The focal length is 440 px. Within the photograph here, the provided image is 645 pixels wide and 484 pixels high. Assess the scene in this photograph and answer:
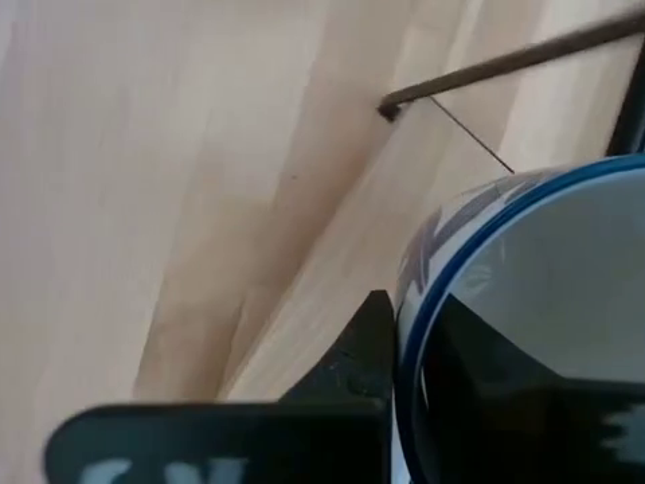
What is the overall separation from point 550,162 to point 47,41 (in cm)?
31.7

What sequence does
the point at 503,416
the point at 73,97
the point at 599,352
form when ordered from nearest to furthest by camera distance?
1. the point at 503,416
2. the point at 599,352
3. the point at 73,97

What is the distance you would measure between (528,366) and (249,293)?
0.694 feet

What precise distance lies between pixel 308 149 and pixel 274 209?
0.040m

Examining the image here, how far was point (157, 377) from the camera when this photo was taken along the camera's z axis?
0.254m

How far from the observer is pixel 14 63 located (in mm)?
211

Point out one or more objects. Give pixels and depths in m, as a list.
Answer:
- blue-patterned mug [595,309]: 0.117 m

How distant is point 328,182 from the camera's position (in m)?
0.265

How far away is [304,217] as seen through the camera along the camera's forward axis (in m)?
0.264

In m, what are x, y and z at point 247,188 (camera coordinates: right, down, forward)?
(-0.042, -0.030, 0.251)

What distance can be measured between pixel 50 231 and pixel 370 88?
191mm

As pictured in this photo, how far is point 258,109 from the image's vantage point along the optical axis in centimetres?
24.6

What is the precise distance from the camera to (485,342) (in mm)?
72

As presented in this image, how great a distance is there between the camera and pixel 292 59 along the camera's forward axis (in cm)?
24.7

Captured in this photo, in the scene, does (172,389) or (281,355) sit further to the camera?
(172,389)

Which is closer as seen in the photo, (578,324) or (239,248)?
(578,324)

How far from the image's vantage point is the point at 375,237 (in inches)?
9.21

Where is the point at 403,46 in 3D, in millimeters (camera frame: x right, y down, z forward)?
(50, -120, 264)
